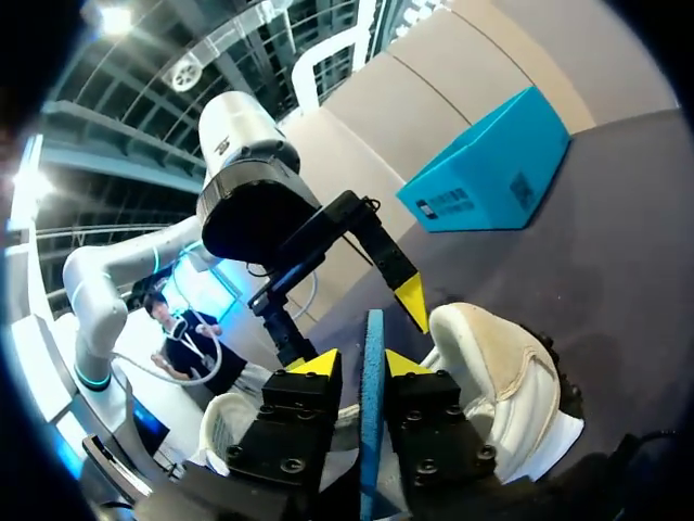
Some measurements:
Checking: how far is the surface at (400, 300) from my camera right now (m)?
The camera is 0.14 metres from the surface at (400, 300).
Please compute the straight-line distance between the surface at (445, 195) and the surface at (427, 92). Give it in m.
I get 1.68 metres.
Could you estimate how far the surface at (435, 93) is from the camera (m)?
About 1.39 metres.
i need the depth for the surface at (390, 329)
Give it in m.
It's roughly 0.38 metres from the lens.
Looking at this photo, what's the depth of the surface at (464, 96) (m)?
About 1.33 metres.
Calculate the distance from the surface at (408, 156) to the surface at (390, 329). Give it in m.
It comes to 1.68 metres.
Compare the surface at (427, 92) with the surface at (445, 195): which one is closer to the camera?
The nearer one is the surface at (445, 195).
